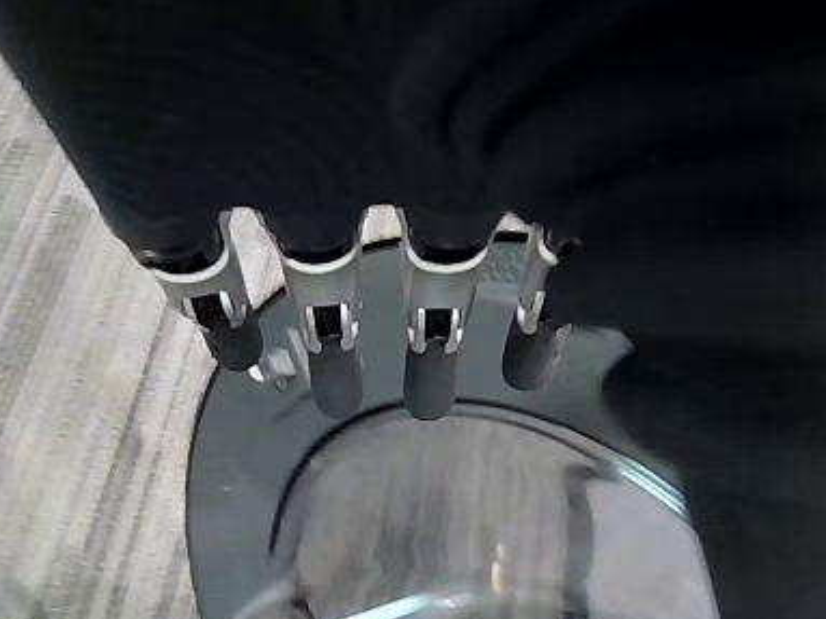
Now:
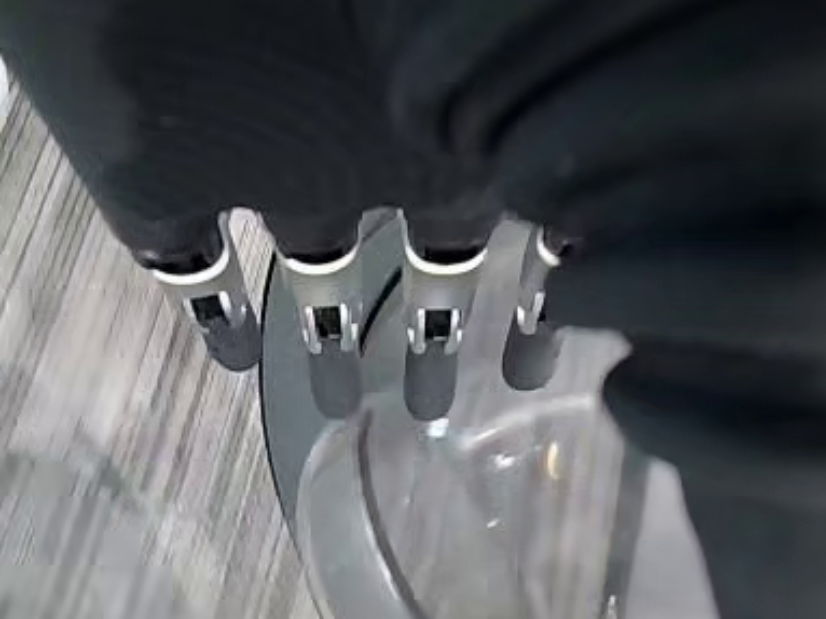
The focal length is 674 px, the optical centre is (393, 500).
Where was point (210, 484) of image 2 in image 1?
out of view
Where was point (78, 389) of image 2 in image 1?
[10, 535]
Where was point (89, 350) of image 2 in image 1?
[22, 495]
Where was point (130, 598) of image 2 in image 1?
out of view
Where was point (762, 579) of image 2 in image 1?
on the gripper
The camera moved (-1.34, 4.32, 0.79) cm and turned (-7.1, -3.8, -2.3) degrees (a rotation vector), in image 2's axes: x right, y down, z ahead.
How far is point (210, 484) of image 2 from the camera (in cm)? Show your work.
Match in image 1: out of view, so can't triangulate
Depth by eye ≈ 69.4 cm
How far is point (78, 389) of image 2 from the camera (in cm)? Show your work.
Match in image 1: (10, 535)
Lens distortion: small
Without the rotation = (10, 535) rotated by (7.1, 3.8, 2.3) degrees = (67, 438)
Parallax in y = 438 - 389 = 49 px
Pixels from centre = 438 - 500 = -62 px
Depth = (focal length · move down - pixels from centre · move ahead) / parallax = (674 · 4.32 - (-62) · 0.79) / 49 = (2911.68 - (-48.98)) / 49 = 2960.66 / 49 = 60.4 cm
